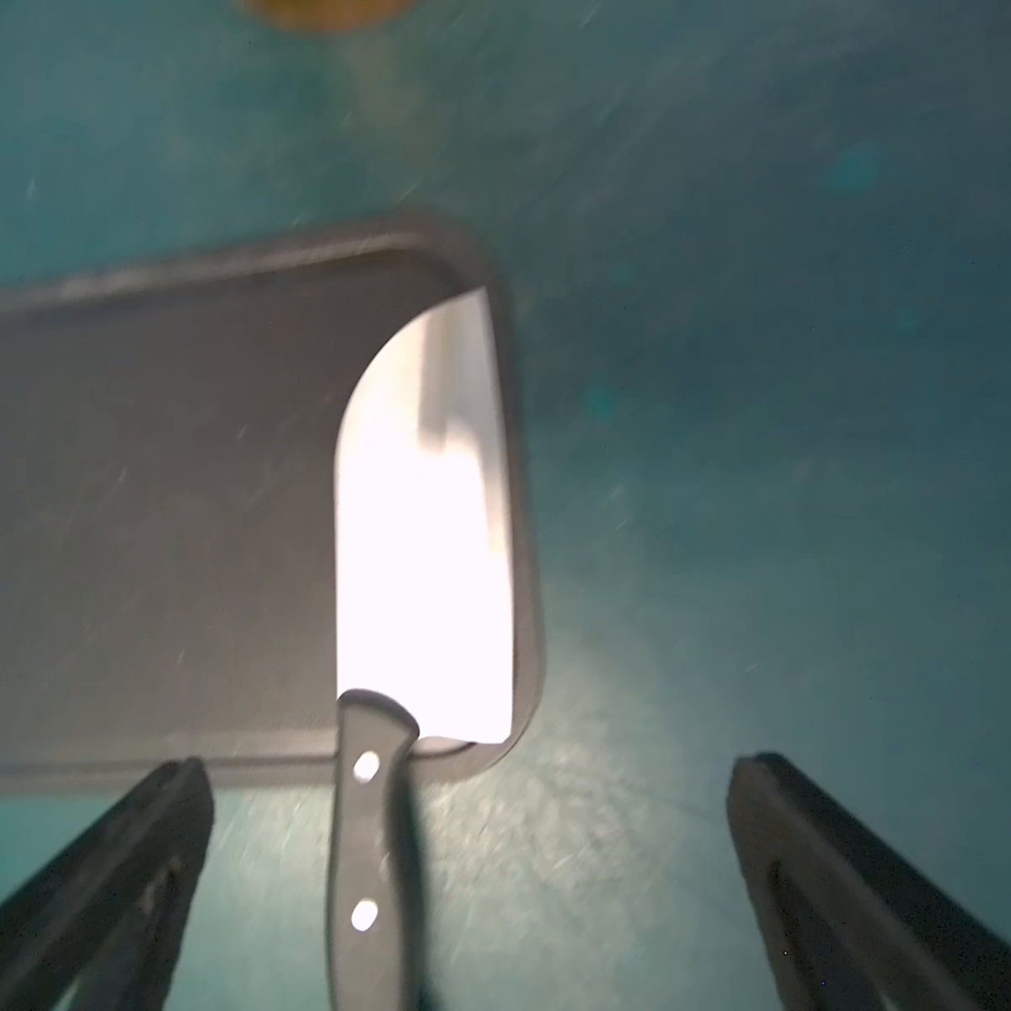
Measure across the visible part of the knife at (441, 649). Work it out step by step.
True size: about 7.0 cm
Opposite edges: (337, 648), (513, 651)
Apparent size = sqrt((513 - 337)^2 + (651 - 648)^2) = 176 px
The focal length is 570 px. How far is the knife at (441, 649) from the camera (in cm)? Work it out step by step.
Depth = focal length * true size / apparent size = 570 * 7.0 / 176 = 22.7 cm
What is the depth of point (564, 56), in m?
0.224
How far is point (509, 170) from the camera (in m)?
0.225
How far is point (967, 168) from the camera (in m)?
0.201
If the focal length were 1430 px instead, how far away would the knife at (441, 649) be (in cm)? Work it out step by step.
Depth = focal length * true size / apparent size = 1430 * 7.0 / 176 = 56.9 cm
